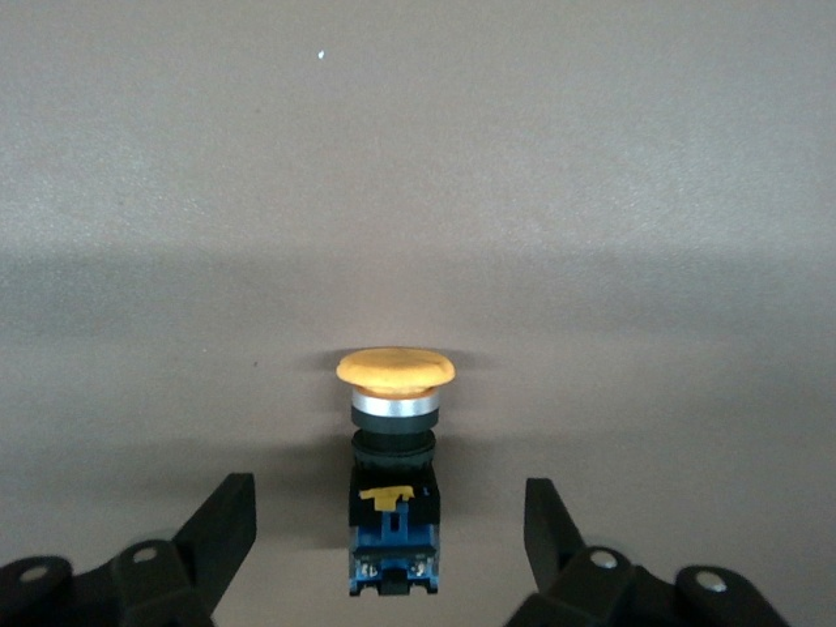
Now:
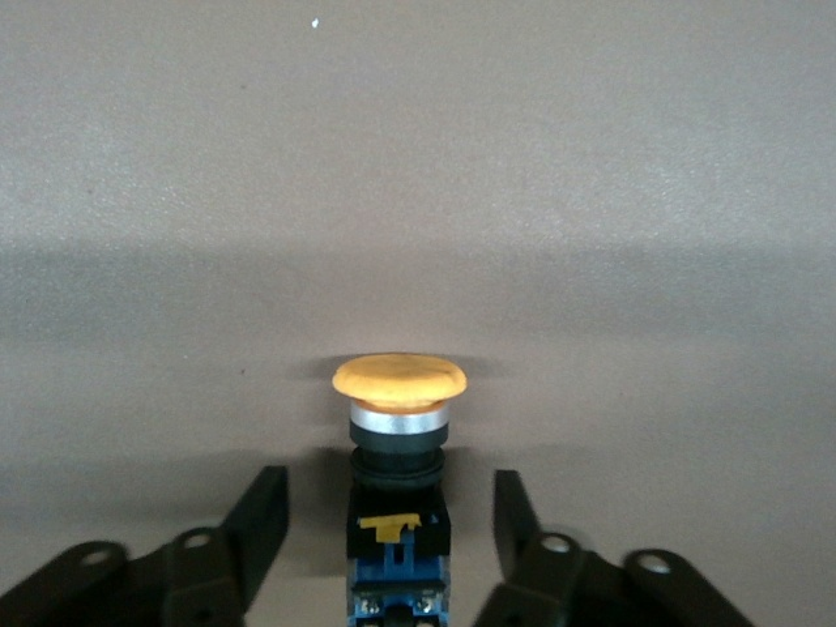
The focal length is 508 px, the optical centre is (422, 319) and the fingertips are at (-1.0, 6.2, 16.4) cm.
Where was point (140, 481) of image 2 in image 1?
[162, 461]
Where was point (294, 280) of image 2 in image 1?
[302, 282]
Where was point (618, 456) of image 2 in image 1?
[593, 441]
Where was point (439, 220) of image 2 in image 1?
[431, 228]
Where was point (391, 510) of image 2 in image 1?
[388, 482]
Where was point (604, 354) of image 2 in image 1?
[579, 349]
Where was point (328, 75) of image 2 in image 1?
[333, 100]
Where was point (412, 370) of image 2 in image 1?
[406, 361]
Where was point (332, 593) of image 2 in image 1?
[335, 563]
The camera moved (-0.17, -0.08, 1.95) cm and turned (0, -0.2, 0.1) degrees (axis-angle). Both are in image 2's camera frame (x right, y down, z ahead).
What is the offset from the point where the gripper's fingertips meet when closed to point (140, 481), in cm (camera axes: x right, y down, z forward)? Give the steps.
Match in image 1: (162, 461)
Lens distortion: small
With the camera's turn undone = (162, 461) rotated by (0, 0.2, -0.1) degrees = (164, 461)
Parallax in x = 164 - 140 = 24 px
Pixels from centre = 164 - 422 = -258 px
Depth = (focal length * move right - pixels from centre * move ahead) / parallax = (508 * (-0.17) - (-258) * 1.95) / 24 = (-86.36 - (-503.1)) / 24 = 416.74 / 24 = 17.4 cm
Right of the camera = (x - centre x) * depth / focal length = (140 - 422) * 17.4 / 508 = -9.7 cm
Down from the camera = (y - centre y) * depth / focal length = (481 - 319) * 17.4 / 508 = 5.5 cm
From the fingertips = (right, down, depth) - fingertips = (-9.7, 5.5, 17.4) - (-1.0, 6.2, 16.4) = (-8.7, -0.7, 1.0) cm
Between the fingers? no
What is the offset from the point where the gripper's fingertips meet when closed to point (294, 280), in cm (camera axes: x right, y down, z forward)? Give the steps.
Match in image 1: (302, 282)
Lens distortion: small, but there's too little parallax to triangulate reliably
Estimated depth ~ 15.9 cm
Right of the camera = (x - centre x) * depth / focal length = (294 - 422) * 15.9 / 508 = -4.0 cm
Down from the camera = (y - centre y) * depth / focal length = (280 - 319) * 15.9 / 508 = -1.2 cm
From the fingertips = (right, down, depth) - fingertips = (-4.0, -1.2, 15.9) - (-1.0, 6.2, 16.4) = (-3.0, -7.4, -0.5) cm
Between the fingers? no
